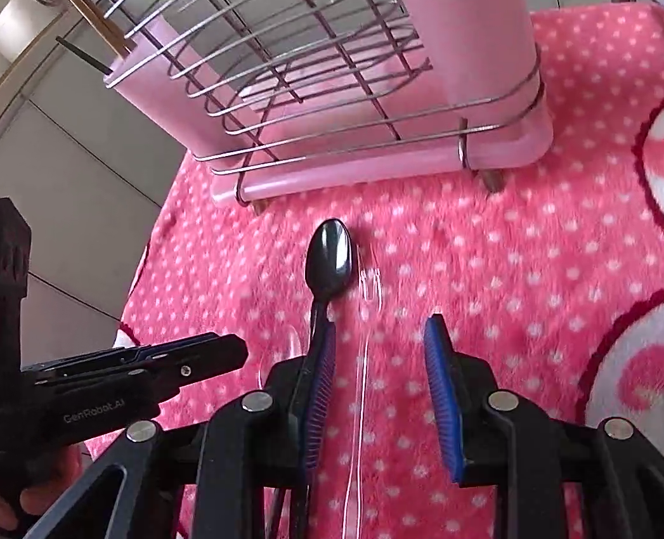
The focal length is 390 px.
Operator: Give me the depth of pixel (x=416, y=4). [centimetres]
Robot: 13.5cm, roughly.
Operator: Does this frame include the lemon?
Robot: no
Operator: What's the camera-distance offset of pixel (x=299, y=181) beyond the dotted pink cloth @ (x=536, y=285)? [centimetres]
Robot: 8.2cm, approximately.
